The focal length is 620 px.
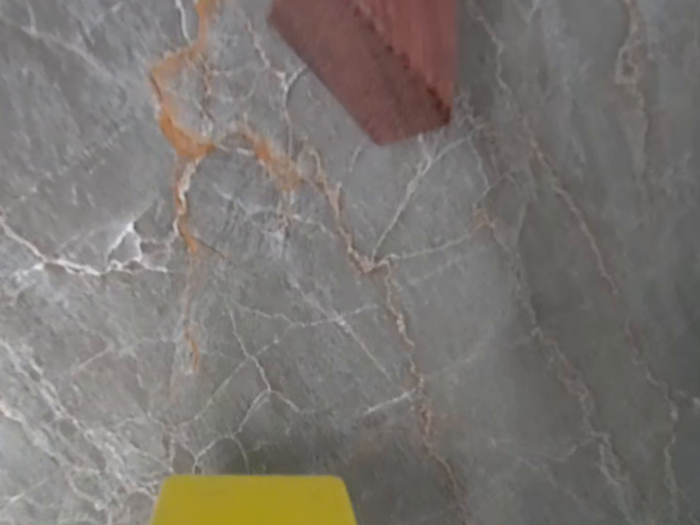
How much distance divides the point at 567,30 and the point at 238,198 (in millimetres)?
69

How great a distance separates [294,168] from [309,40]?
0.020 meters

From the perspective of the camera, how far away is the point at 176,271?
111 mm

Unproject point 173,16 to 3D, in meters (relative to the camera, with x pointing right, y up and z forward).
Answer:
(-0.031, 0.039, 0.110)

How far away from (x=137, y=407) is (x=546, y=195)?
0.290 ft

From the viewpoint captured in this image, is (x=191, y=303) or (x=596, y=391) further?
(x=596, y=391)

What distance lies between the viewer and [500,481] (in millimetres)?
135

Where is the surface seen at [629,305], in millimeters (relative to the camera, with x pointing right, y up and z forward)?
(56, -10, 142)

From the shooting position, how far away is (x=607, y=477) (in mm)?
144

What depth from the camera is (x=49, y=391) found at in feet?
0.343

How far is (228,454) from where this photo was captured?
11.6 cm

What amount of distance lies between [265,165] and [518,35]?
5.3 centimetres

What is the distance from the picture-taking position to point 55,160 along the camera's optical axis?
4.09 inches

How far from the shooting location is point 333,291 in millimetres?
121

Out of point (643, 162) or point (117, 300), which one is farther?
point (643, 162)

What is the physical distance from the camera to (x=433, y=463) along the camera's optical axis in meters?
0.130

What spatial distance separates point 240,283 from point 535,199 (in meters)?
0.060

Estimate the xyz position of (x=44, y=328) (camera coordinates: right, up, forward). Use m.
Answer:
(-0.055, -0.011, 0.104)

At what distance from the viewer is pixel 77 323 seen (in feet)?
0.347

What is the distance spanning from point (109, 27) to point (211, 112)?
0.021 metres

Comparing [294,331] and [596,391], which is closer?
[294,331]
